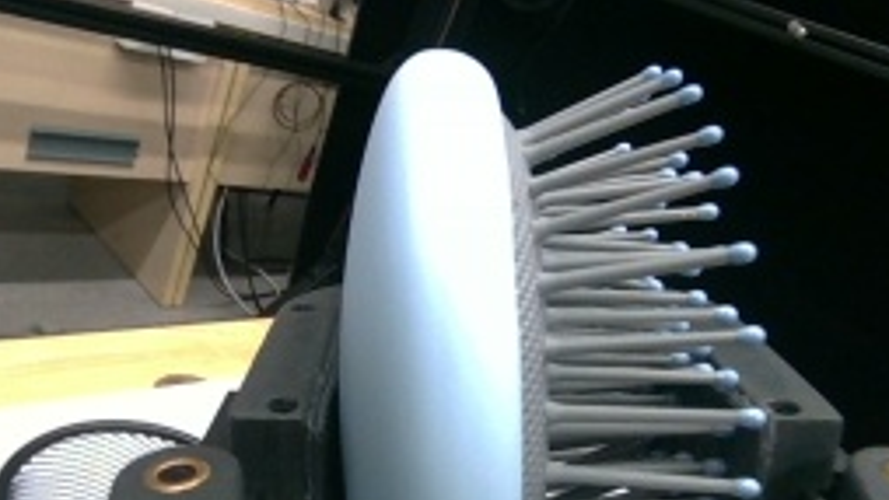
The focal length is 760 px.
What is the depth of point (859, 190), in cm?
107.6
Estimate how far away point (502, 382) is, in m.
0.072
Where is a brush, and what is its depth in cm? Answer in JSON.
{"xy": [533, 400], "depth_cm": 7.7}
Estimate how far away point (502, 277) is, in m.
0.075
